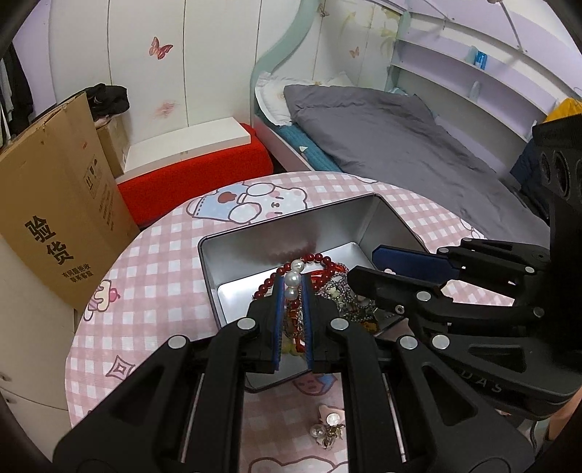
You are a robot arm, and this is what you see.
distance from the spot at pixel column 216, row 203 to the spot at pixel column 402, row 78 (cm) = 192.1
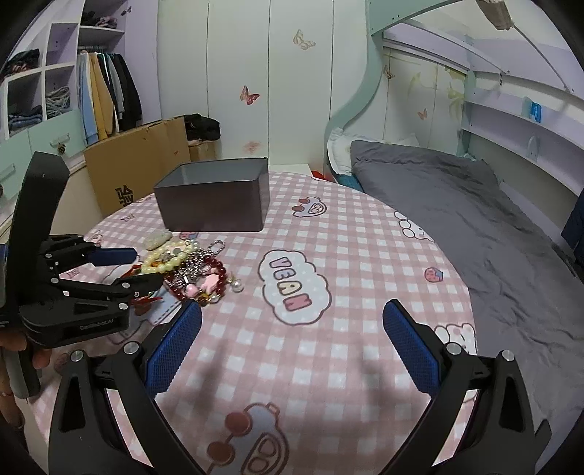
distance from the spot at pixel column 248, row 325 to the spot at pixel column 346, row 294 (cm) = 8.9
